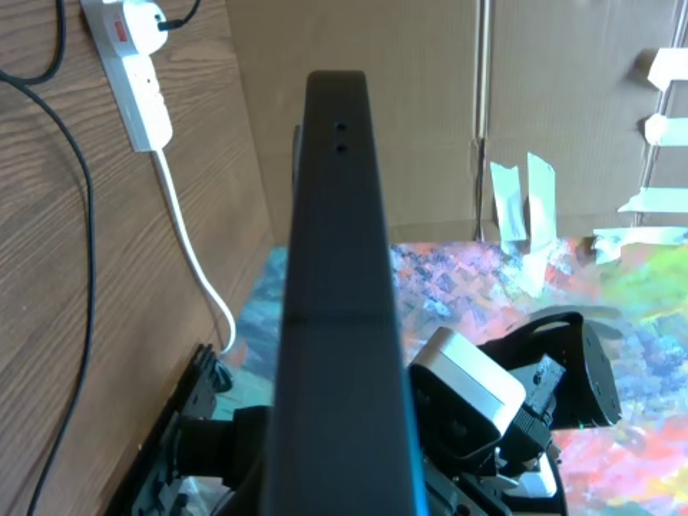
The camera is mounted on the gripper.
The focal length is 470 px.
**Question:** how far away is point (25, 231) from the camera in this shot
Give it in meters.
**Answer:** About 0.371 meters

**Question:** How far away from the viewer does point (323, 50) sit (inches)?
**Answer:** About 32.2 inches

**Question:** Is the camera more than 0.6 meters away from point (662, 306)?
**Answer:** Yes

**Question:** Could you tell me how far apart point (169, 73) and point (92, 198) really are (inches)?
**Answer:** About 9.6 inches

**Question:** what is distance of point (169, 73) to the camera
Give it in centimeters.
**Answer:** About 60.6 centimeters

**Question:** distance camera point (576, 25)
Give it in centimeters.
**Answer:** About 76.2 centimeters

